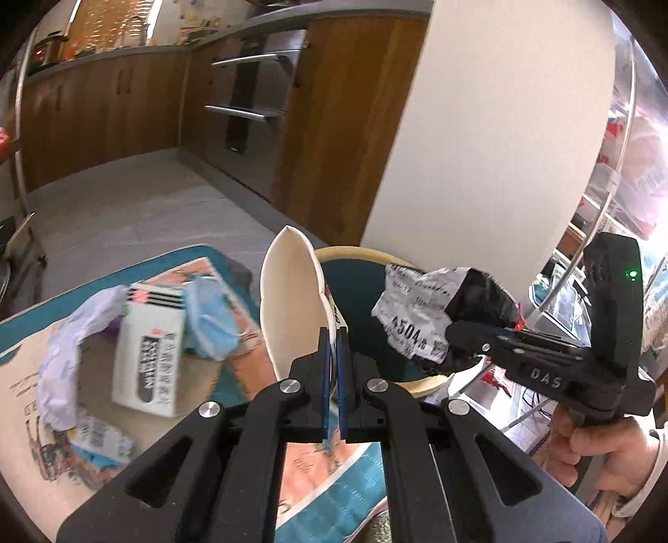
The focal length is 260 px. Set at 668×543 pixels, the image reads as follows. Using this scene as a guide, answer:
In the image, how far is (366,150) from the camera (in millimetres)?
529

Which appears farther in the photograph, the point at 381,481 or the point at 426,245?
the point at 426,245

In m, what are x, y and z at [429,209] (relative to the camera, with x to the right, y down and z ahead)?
(0.160, -0.104, 0.383)

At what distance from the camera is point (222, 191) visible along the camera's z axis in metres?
1.06

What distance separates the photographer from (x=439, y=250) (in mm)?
394

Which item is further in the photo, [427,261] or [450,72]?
[427,261]

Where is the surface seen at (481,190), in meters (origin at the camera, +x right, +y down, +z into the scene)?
(0.221, -0.123, 0.314)

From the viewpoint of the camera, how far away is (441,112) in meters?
0.31

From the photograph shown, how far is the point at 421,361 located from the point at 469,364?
0.04m

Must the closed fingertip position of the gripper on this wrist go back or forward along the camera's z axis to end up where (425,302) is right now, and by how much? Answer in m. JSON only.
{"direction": "forward", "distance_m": 0.061}

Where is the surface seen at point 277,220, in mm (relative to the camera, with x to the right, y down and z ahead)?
(-180, -181, 843)

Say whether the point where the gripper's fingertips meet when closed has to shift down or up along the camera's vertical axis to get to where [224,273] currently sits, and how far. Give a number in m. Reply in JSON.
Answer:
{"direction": "up", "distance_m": 0.036}

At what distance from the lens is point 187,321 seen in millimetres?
214

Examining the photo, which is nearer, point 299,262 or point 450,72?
point 299,262

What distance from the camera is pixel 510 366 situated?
0.12 m

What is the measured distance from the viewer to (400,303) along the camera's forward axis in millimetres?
202

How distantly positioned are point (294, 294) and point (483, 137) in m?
0.35

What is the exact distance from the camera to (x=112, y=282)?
263 millimetres

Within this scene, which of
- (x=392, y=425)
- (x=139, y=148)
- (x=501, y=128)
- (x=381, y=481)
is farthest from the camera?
(x=139, y=148)

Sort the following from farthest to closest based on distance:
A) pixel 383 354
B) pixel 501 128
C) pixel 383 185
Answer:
pixel 383 354 > pixel 383 185 > pixel 501 128

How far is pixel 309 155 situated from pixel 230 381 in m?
0.60

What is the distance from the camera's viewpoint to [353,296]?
0.44 m

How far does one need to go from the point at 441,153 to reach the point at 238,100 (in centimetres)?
82.7

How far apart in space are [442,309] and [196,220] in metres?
0.92

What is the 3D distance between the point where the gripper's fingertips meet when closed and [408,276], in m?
0.10

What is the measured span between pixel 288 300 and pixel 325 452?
0.15 metres

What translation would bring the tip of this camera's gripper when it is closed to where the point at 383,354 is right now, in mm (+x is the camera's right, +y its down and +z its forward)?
(103, 120, 341)
